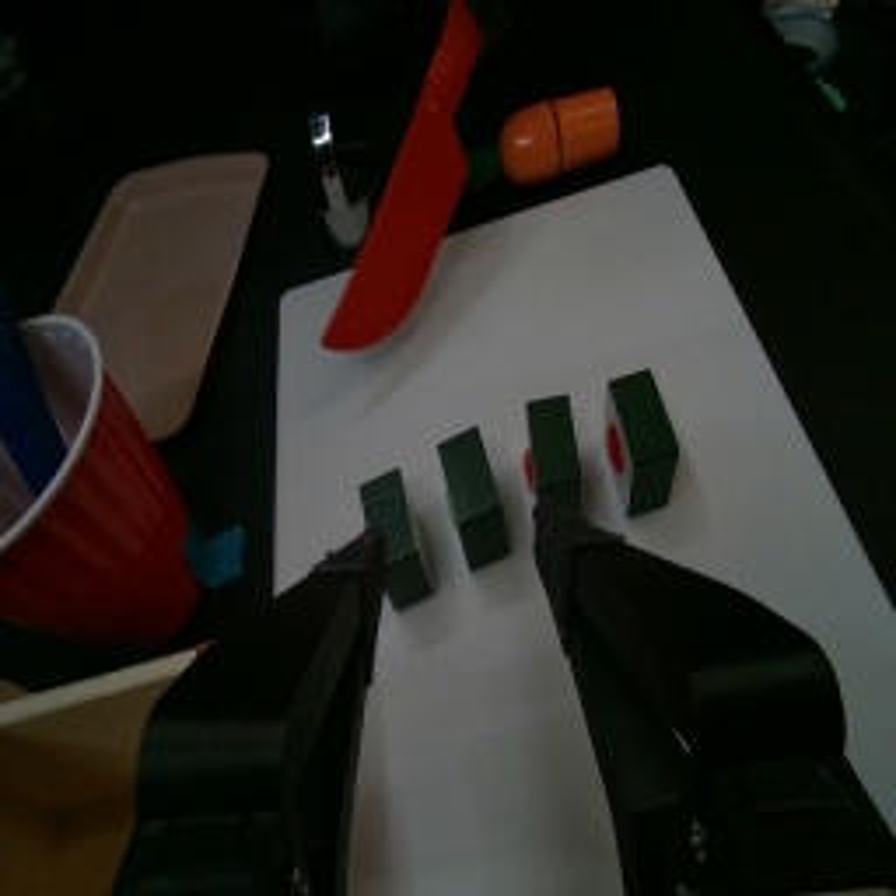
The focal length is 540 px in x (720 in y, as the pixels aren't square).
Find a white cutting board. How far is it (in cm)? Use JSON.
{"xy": [481, 771], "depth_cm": 20.9}
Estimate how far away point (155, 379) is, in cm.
33.8
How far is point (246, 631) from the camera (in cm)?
9.0
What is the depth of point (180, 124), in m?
0.471
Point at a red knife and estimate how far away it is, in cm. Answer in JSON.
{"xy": [428, 183], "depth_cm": 29.3}
